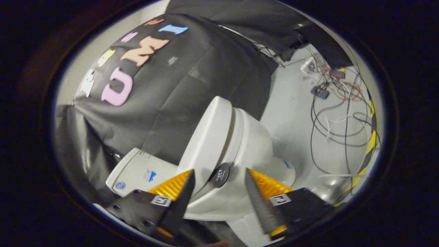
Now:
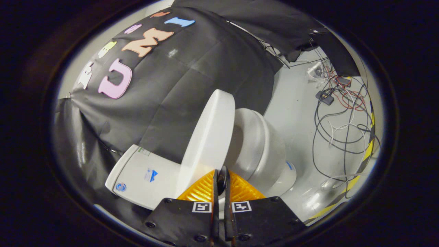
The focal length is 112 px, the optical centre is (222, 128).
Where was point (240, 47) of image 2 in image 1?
[233, 51]
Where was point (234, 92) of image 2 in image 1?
[229, 96]
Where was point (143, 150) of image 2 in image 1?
[144, 153]
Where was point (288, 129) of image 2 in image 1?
[285, 128]
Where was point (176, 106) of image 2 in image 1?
[175, 111]
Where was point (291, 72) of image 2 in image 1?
[286, 71]
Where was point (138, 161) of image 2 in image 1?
[138, 163]
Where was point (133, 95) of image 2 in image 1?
[134, 102]
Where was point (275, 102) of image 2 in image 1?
[272, 102]
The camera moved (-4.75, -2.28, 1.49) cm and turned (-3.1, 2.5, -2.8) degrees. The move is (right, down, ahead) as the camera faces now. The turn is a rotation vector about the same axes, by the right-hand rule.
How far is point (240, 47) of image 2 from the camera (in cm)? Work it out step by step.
Same point in image 1: (233, 51)
Lens distortion: too large to triangulate
Depth by eye ≈ 66.8 cm
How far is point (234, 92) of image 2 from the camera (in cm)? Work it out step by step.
Same point in image 1: (229, 96)
Lens distortion: too large to triangulate
Depth by eye ≈ 73.4 cm
